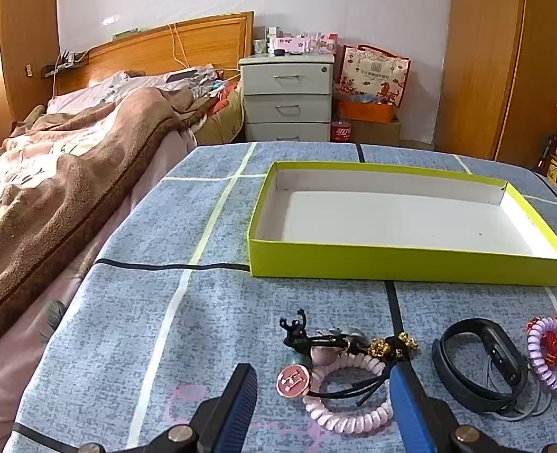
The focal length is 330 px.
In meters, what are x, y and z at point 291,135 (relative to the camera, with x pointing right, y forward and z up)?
(0.050, 1.452, 0.418)

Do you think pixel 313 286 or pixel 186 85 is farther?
pixel 186 85

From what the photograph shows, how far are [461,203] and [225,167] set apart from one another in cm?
29.6

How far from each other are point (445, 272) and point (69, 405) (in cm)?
28.1

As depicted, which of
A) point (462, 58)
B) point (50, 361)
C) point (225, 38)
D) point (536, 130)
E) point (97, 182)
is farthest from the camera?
point (225, 38)

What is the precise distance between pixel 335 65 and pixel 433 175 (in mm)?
1447

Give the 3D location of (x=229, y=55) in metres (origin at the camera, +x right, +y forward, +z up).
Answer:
(-0.288, 1.592, 0.943)

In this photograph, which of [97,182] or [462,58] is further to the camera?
[462,58]

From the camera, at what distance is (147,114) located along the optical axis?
0.800 meters

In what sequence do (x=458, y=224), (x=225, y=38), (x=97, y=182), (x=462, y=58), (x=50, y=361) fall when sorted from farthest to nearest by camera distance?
(x=225, y=38) > (x=462, y=58) > (x=97, y=182) > (x=458, y=224) > (x=50, y=361)

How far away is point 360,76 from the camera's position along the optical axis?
1.522 m

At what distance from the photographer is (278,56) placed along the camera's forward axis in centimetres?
138.0

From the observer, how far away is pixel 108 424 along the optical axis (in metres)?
0.145

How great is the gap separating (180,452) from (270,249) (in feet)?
0.560

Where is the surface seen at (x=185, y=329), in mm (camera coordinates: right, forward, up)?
(-63, 203, -66)

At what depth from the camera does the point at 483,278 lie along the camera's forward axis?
0.217 m

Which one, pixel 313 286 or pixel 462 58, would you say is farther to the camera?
pixel 462 58

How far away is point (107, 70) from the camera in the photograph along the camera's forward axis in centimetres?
170.4

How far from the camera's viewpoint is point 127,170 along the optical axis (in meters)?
0.657

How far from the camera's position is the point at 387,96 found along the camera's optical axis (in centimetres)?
155.2

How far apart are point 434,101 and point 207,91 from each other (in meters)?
1.235

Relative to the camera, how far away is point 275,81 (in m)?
1.303

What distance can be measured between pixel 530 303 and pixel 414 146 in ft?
5.928
